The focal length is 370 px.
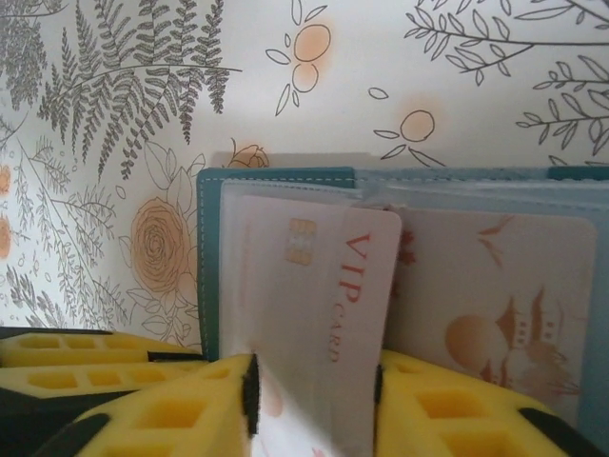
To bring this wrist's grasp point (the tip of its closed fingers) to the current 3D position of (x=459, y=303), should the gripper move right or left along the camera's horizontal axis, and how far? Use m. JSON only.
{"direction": "right", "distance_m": 0.031}

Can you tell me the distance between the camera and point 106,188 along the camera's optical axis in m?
0.176

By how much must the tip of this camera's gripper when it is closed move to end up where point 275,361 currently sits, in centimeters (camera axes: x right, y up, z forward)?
(-1.0, -0.1, 1.0)

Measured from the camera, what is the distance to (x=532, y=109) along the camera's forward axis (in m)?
0.079

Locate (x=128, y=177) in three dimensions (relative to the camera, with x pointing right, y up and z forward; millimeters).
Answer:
(-80, 23, 165)

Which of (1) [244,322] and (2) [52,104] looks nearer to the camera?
(1) [244,322]

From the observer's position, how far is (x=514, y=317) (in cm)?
7.2

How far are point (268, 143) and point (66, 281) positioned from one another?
6.08 inches

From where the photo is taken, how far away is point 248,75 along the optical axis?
4.89 inches

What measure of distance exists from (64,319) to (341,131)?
7.48 inches

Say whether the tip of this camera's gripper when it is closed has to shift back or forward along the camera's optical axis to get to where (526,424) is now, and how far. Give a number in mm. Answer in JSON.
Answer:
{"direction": "back", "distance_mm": 35}

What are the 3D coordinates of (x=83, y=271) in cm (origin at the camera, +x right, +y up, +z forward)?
(-11.5, -2.2, 18.9)

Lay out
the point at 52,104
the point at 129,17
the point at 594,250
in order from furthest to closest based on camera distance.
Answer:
1. the point at 52,104
2. the point at 129,17
3. the point at 594,250

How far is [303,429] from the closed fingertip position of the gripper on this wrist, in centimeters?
1.8

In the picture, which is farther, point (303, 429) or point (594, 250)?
point (303, 429)

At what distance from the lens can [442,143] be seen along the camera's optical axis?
90 millimetres

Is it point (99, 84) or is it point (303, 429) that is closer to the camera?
point (303, 429)

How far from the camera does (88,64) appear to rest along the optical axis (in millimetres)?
184

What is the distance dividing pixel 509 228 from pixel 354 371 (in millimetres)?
45

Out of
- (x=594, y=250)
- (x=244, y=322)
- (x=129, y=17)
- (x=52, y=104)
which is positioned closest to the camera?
(x=594, y=250)

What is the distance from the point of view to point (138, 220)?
0.161 m

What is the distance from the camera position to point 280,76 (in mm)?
117

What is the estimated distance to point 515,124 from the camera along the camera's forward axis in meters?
0.081

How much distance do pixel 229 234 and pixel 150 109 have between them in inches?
2.96

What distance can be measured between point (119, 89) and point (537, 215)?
174 millimetres

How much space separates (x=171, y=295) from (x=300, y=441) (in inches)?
3.08

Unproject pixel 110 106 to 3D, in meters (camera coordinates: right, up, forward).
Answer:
(-0.092, 0.057, 0.173)
